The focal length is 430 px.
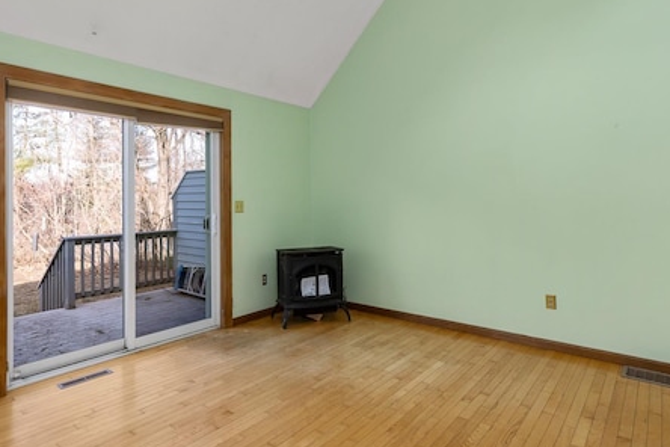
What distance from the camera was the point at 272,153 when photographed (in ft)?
14.9

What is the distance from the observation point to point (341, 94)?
476 centimetres

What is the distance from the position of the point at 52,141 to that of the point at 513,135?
3.82 m

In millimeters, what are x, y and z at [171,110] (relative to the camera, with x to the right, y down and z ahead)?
(-1440, -985, 3535)

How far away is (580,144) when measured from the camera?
138 inches

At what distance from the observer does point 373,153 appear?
4587 millimetres

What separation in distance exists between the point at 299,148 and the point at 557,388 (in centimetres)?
327

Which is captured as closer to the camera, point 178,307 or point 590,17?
point 590,17

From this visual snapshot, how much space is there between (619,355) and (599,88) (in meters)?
2.00

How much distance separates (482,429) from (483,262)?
1.76 m

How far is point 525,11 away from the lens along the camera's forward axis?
3.64m

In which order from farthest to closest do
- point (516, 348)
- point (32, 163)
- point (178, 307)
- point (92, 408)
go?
point (178, 307), point (516, 348), point (32, 163), point (92, 408)

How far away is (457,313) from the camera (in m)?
4.18

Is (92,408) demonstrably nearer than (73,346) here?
Yes

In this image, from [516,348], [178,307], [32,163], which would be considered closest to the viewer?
[32,163]

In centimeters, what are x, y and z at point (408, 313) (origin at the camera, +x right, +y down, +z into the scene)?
(71, 89, 447)

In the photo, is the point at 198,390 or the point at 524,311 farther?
the point at 524,311

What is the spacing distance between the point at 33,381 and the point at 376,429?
233 centimetres

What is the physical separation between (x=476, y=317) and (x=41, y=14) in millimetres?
4154

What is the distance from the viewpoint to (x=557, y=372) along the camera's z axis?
3.33 metres

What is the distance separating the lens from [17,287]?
3101mm

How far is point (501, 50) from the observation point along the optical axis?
148 inches

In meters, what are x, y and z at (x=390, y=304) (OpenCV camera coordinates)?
(0.54, 0.83, 4.58)
